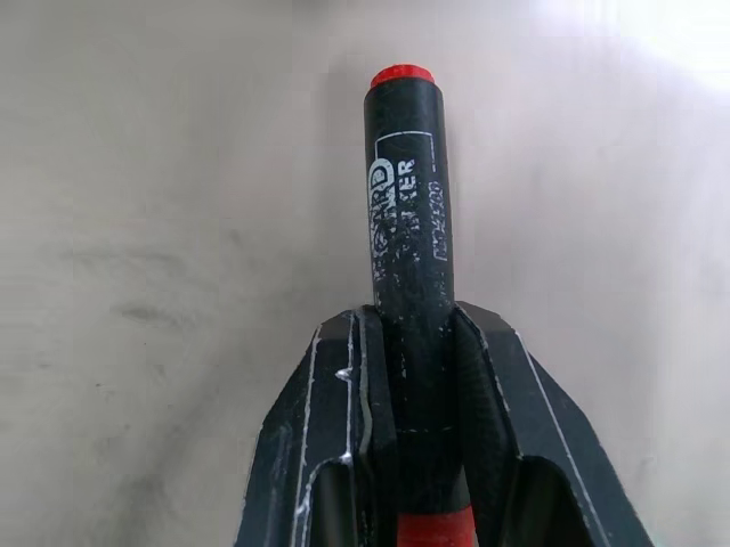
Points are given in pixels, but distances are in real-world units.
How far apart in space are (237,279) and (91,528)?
0.183 feet

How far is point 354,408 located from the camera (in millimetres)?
63

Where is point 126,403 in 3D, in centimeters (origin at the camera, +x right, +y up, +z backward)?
(-4.9, -2.7, -9.3)

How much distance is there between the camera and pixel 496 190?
0.120 m

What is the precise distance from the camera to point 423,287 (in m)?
0.086

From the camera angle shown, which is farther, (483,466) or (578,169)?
(578,169)

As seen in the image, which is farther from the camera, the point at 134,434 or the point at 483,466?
the point at 134,434

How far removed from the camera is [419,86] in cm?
9.5

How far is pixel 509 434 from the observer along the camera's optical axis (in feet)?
0.197

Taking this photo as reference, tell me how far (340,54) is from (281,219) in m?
0.048

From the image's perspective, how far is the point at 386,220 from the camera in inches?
3.60

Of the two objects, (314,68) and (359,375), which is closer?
(359,375)

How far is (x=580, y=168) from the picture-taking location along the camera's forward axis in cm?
12.7

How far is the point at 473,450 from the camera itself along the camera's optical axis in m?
0.072

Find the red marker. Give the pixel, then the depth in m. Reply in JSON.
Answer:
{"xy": [406, 194], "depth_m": 0.091}

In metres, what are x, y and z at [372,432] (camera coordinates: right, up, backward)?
(0.002, -0.022, -0.061)

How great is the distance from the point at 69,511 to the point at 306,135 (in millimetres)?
94

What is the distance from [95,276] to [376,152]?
0.067m
